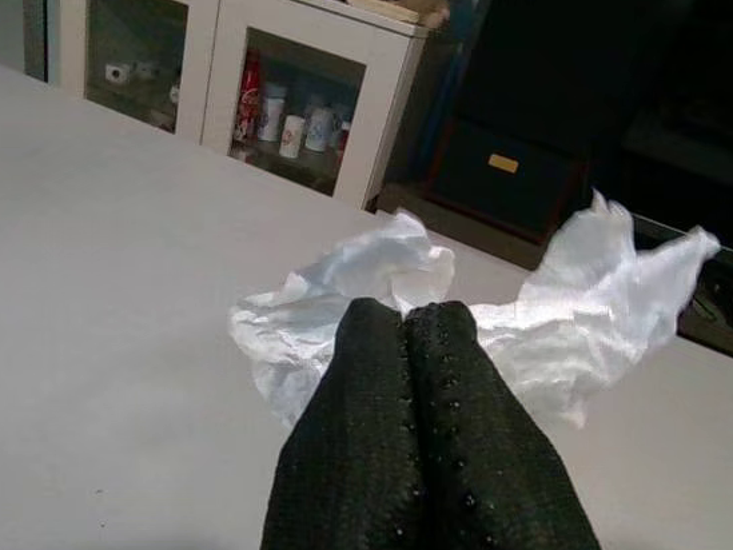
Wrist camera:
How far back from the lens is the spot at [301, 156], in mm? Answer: 1096 mm.
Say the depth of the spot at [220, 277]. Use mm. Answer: Around 377 mm.
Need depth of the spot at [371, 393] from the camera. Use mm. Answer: Around 67 mm.
